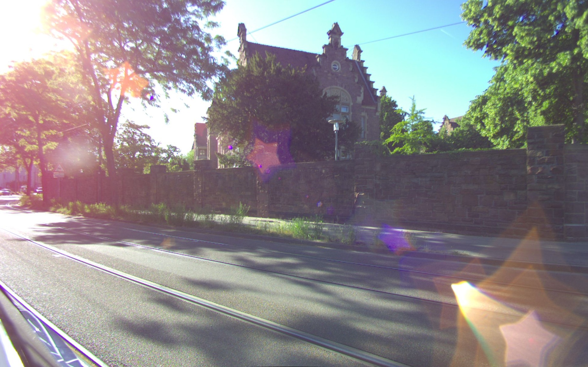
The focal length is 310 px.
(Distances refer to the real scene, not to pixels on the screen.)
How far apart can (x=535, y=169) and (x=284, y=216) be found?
821cm

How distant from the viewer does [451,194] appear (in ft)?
29.1

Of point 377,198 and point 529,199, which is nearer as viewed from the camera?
point 529,199

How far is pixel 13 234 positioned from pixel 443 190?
14.1 m

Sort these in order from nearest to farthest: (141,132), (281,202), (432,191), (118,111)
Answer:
1. (432,191)
2. (281,202)
3. (118,111)
4. (141,132)

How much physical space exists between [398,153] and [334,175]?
2347mm

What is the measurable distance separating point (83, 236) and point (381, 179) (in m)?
10.1

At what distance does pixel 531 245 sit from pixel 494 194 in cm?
168

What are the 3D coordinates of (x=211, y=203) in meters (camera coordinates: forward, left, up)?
(15.71, 3.99, -1.05)

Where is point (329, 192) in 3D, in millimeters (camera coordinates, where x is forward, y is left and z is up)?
(11453, -1488, -357)

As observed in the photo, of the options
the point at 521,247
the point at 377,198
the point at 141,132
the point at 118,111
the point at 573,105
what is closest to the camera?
the point at 521,247

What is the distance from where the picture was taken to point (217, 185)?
15433mm

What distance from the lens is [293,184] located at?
40.9 feet

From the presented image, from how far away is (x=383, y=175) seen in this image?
10.1 meters

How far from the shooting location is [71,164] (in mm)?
36813

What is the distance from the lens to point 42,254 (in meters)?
7.06

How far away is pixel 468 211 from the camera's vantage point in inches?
337

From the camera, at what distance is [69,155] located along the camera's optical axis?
3885 cm

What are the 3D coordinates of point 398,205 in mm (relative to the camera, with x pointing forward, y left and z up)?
(9818, -3495, -738)

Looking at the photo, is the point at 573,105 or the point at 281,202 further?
the point at 573,105

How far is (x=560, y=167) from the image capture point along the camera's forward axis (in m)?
7.28

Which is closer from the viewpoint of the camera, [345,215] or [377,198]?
[377,198]

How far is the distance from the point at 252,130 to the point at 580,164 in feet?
48.3
